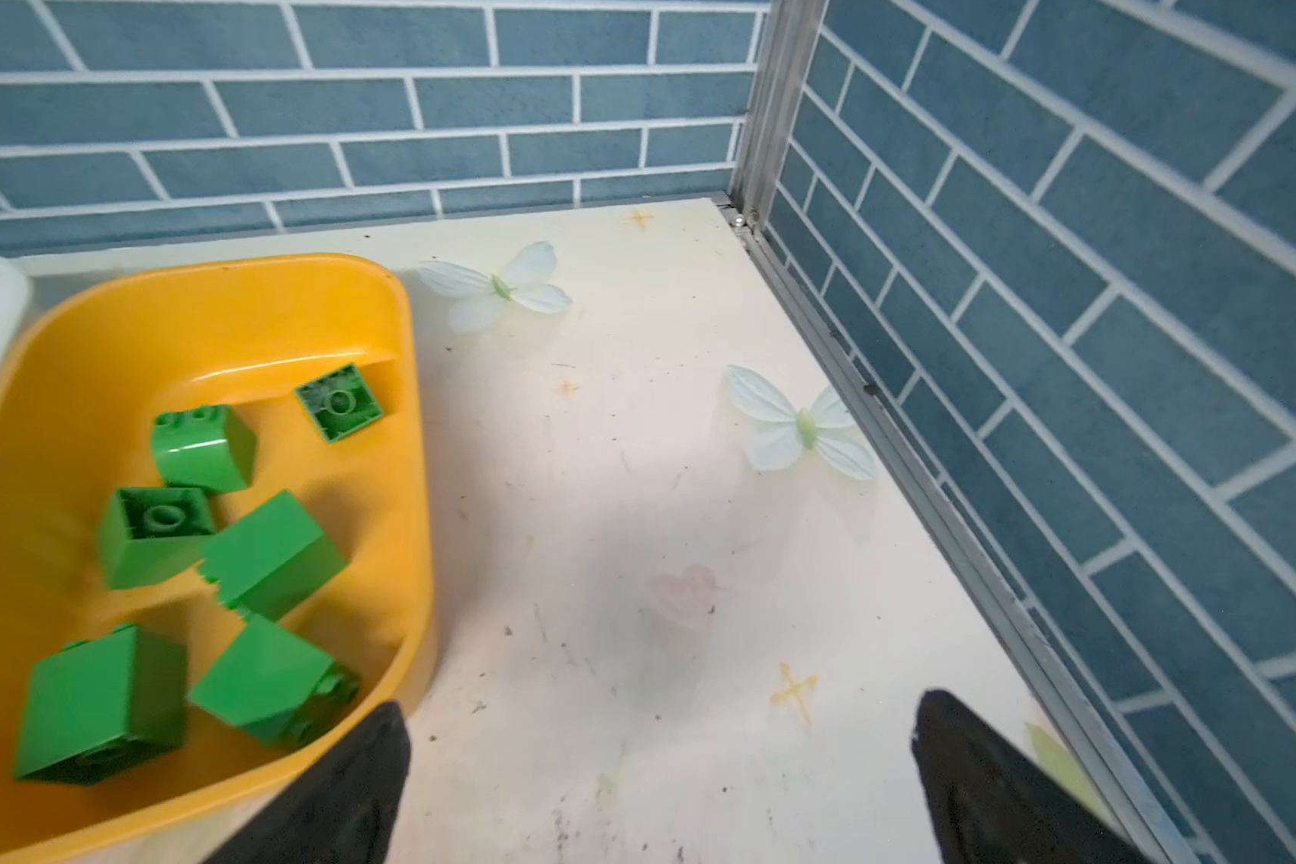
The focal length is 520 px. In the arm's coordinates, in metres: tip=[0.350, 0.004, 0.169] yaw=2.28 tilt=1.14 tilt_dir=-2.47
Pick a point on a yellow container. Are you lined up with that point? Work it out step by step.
Yellow container: pixel (163, 341)
Going straight down, the gripper lands at: (621, 805)
Gap right in the picture: about -0.260 m
Gap up in the picture: about 0.193 m
Picture right, in the arm's axes = (cos(yaw), sin(yaw)) = (cos(2.28), sin(2.28)) = (-0.651, 0.759)
Picture up, in the arm's axes = (-sin(yaw), cos(yaw)) = (-0.759, -0.651)
Move = gap right * picture right + gap up * picture up = -0.260 * (-0.651, 0.759) + 0.193 * (-0.759, -0.651) = (0.023, -0.323) m
Goal = tip + move = (0.350, 0.004) + (0.023, -0.323) = (0.373, -0.319) m
Length of the move = sqrt(0.023^2 + (-0.323)^2) = 0.324 m
Lined up (within 0.02 m)? 0.324 >= 0.02, so no
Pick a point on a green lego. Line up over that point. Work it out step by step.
Green lego: pixel (102, 713)
Going straight down, the gripper lands at: (621, 805)
Gap right in the picture: about -0.189 m
Gap up in the picture: about 0.022 m
Picture right, in the arm's axes = (cos(yaw), sin(yaw)) = (cos(2.28), sin(2.28)) = (-0.651, 0.759)
Picture up, in the arm's axes = (-sin(yaw), cos(yaw)) = (-0.759, -0.651)
Move = gap right * picture right + gap up * picture up = -0.189 * (-0.651, 0.759) + 0.022 * (-0.759, -0.651) = (0.106, -0.158) m
Goal = tip + move = (0.350, 0.004) + (0.106, -0.158) = (0.456, -0.154) m
Length of the move = sqrt(0.106^2 + (-0.158)^2) = 0.190 m
Lined up before the move (within 0.02 m)? 0.190 >= 0.02, so no
